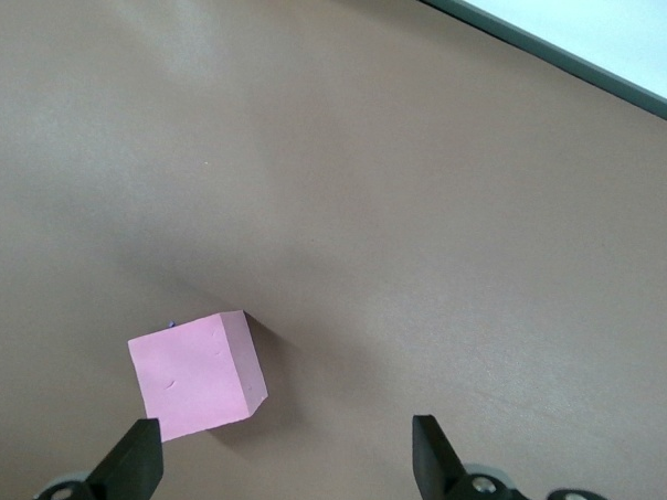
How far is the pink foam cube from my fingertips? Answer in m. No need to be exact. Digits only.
0.10
